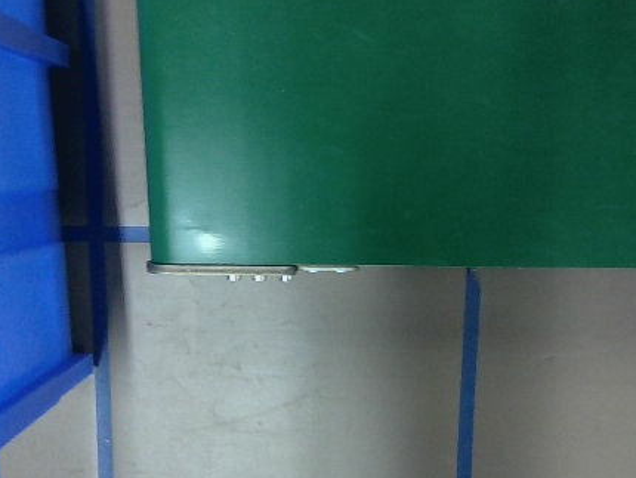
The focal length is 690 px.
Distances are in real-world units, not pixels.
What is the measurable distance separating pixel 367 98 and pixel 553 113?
0.317 feet

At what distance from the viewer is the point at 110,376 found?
450 millimetres

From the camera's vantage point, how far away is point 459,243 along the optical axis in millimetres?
362

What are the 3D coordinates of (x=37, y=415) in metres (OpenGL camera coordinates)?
(-0.147, -0.093, -0.361)

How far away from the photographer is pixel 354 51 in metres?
0.357

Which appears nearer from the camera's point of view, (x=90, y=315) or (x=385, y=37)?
(x=385, y=37)

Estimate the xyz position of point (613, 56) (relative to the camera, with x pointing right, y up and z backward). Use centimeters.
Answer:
(15.1, 9.3, -35.1)

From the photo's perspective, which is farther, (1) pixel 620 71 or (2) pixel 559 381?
(2) pixel 559 381

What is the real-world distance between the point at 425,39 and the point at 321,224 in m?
0.108

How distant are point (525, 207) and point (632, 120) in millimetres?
70

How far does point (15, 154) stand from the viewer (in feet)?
1.223

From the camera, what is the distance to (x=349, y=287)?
1.435 ft

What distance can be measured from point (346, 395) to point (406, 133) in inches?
7.14

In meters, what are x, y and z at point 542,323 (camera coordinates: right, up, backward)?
(0.145, -0.054, -0.435)

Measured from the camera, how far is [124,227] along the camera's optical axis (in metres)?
0.439

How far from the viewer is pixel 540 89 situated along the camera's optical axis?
35.4 centimetres

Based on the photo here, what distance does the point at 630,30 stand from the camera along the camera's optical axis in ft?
1.147

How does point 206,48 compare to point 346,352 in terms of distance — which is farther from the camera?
point 346,352

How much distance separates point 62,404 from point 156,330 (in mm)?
81

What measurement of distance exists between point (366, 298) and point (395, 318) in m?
0.023

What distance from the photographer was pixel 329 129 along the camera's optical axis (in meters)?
0.361
